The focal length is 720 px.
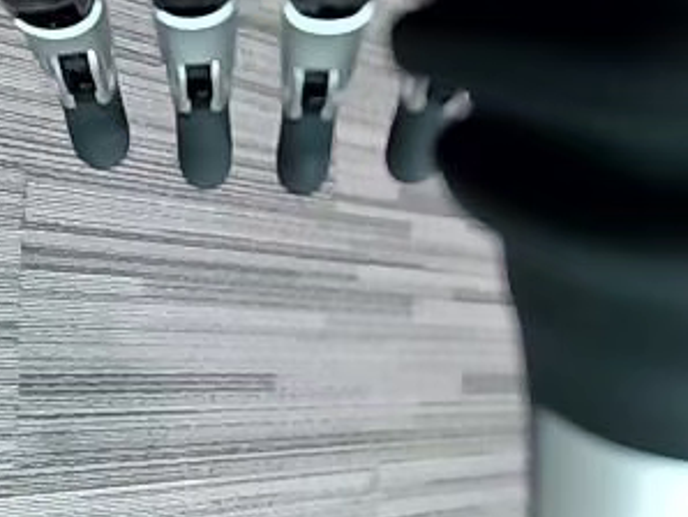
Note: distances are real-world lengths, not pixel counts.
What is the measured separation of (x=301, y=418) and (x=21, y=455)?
11.48 inches

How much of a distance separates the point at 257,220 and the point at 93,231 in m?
0.18

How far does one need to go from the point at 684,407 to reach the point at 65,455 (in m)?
0.63

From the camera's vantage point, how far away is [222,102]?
0.15 metres

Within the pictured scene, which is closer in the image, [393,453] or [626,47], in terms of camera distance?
[626,47]

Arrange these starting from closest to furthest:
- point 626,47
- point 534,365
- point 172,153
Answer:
point 626,47 → point 534,365 → point 172,153

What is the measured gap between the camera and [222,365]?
2.369 ft

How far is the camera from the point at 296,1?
96 millimetres

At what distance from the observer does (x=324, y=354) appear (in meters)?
0.80

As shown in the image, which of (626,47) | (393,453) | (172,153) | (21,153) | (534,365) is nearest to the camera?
(626,47)

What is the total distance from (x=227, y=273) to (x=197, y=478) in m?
0.21

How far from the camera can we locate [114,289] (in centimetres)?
65.5

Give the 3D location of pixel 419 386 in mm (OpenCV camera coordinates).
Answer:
(93, 161, 896)

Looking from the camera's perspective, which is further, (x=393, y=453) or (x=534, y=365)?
(x=393, y=453)

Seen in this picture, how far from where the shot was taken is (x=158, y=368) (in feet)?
2.23

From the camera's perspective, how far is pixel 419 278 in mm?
905

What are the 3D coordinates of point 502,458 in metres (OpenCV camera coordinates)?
(0.217, 0.277, 0.991)

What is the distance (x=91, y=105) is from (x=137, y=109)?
0.56 m

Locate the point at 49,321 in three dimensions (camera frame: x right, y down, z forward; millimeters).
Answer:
(-256, 56, 616)

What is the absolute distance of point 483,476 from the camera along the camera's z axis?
0.97 metres

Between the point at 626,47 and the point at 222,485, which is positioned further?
the point at 222,485

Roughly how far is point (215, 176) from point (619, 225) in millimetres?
139

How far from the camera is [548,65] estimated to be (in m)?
0.05
